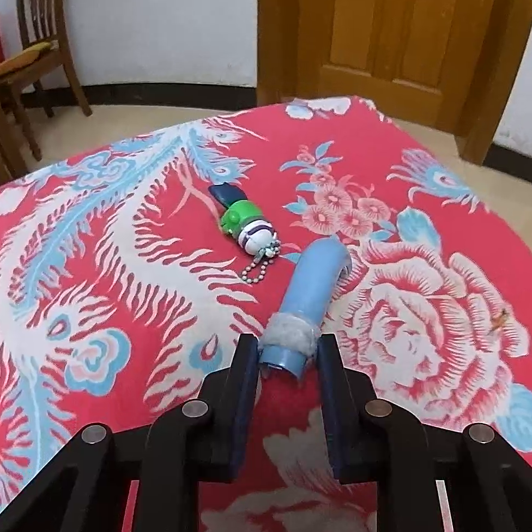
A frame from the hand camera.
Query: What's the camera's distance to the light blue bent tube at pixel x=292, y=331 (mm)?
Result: Measured from the camera, the light blue bent tube at pixel x=292, y=331 is 118 mm away.
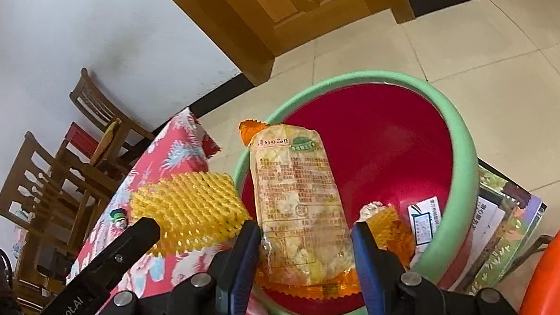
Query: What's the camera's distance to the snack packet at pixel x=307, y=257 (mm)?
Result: Measured from the camera, the snack packet at pixel x=307, y=257 is 105 mm away.
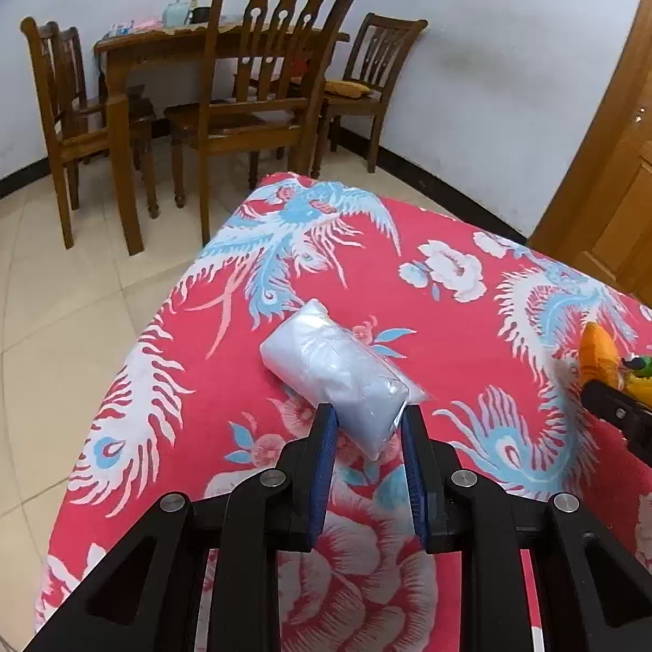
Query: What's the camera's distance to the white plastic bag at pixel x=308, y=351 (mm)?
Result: Measured from the camera, the white plastic bag at pixel x=308, y=351 is 134 mm away.
